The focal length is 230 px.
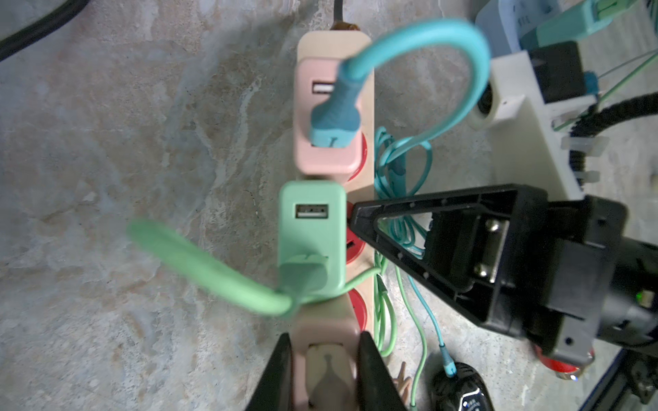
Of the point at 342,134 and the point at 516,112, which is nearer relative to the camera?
the point at 342,134

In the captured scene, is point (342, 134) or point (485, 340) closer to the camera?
point (342, 134)

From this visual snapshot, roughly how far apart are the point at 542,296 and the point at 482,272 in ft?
0.074

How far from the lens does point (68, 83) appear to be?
0.158 meters

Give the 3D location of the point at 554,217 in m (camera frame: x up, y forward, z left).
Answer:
(-0.004, 0.108, -0.108)

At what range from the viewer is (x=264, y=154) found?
0.192 meters

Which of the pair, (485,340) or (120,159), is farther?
(485,340)

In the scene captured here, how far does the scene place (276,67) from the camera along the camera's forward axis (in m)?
0.195

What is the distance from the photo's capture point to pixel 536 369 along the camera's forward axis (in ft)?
0.895

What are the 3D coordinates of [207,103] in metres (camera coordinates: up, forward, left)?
(0.078, 0.181, 0.092)

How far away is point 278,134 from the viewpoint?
195 millimetres

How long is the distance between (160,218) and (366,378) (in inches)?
6.92

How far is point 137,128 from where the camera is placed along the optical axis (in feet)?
0.553

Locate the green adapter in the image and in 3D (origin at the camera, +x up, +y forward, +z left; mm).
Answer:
(313, 234), at (-9, 89, 4)

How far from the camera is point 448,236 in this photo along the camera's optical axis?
140 mm

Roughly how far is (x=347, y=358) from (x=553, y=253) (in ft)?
0.319

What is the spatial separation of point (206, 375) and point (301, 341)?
15.8 centimetres

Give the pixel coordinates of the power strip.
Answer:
(335, 44)

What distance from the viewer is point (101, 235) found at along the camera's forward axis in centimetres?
16.2
